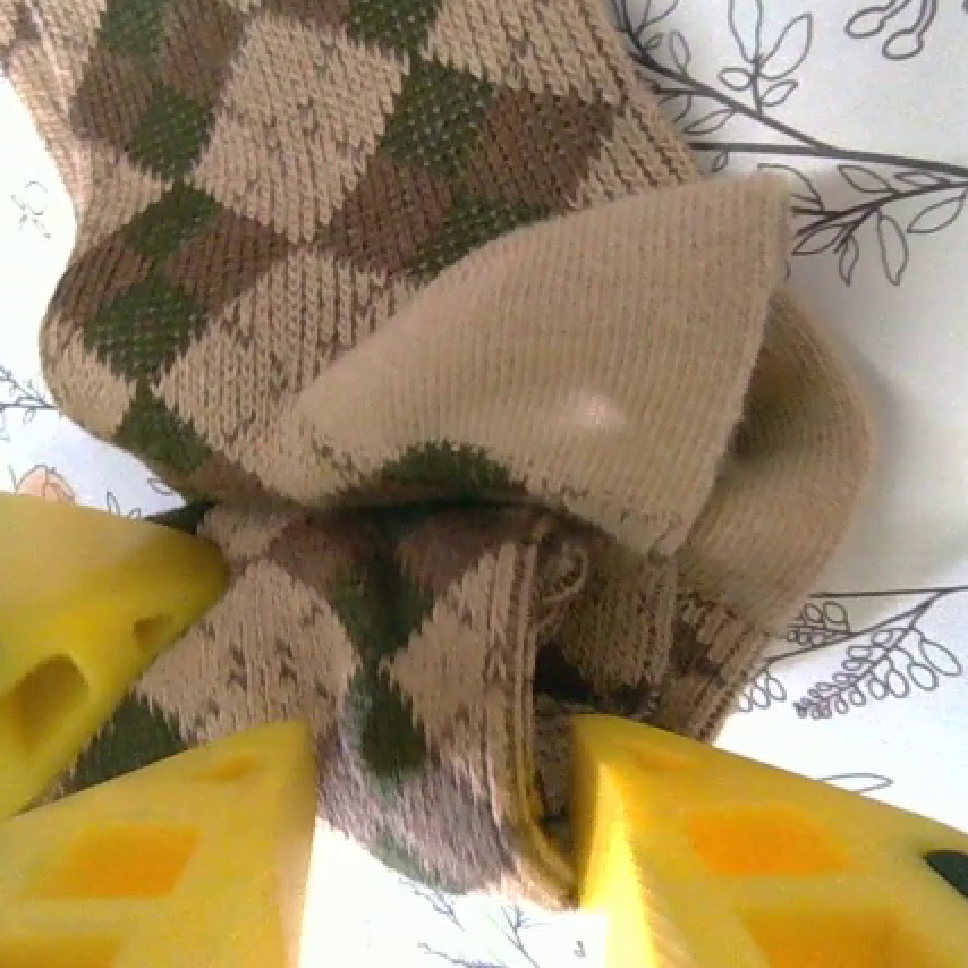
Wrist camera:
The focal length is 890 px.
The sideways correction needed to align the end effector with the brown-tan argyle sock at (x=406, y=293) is four millimetres to the left.
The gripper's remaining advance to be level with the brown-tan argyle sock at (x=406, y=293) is thirty millimetres.
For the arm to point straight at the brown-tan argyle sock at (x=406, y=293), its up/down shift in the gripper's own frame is forty-two millimetres up.
